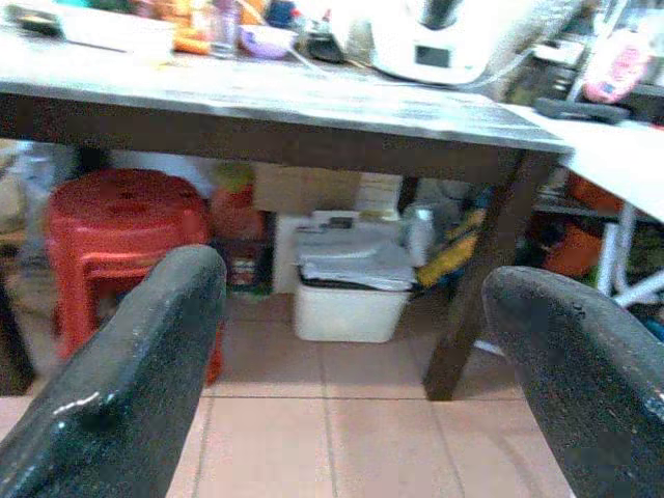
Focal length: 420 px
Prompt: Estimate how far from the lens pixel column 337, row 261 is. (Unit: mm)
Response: 1116 millimeters

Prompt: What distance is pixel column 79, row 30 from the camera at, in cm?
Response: 84.7 centimeters

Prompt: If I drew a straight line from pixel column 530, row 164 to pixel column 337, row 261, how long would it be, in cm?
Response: 53.5 centimeters

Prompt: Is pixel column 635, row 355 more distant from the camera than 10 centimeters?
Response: nope

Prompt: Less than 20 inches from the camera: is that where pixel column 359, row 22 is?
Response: nope

